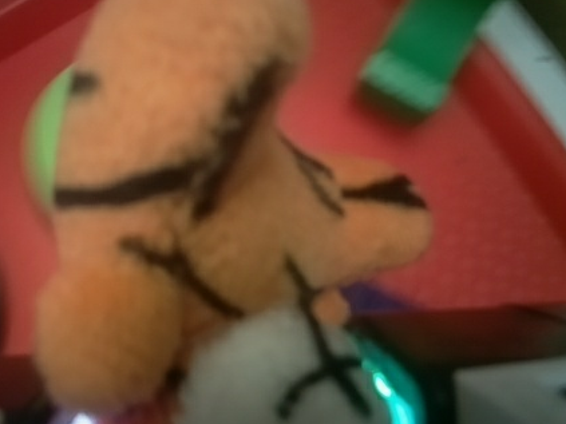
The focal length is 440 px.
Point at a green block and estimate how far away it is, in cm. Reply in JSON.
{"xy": [438, 24], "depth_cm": 16.8}
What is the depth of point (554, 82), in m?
0.203
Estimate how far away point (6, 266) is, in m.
0.174
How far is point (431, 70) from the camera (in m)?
0.170
